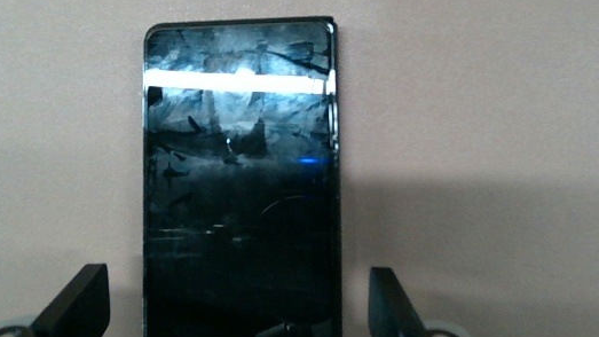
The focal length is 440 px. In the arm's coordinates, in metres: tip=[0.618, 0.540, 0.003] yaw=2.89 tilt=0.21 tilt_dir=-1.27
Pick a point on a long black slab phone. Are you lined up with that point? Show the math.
Long black slab phone: at (242, 208)
Going straight down, the gripper lands at: (242, 277)
Offset right in the picture ≈ 0.002 m
Offset up in the picture ≈ 0.026 m
Picture right, in the arm's axes = (cos(yaw), sin(yaw)) = (cos(2.89), sin(2.89)) = (-0.969, 0.249)
Picture up, in the arm's axes = (-sin(yaw), cos(yaw)) = (-0.249, -0.969)
Move = offset right × picture right + offset up × picture up = 0.002 × (-0.969, 0.249) + 0.026 × (-0.249, -0.969) = (-0.008, -0.025) m
Target = tip + move = (0.618, 0.540) + (-0.008, -0.025) = (0.610, 0.515) m
Length of the move = √((-0.008)² + (-0.025)²) = 0.026 m
Lined up (within 0.02 m)? 0.026 ≥ 0.02, so no
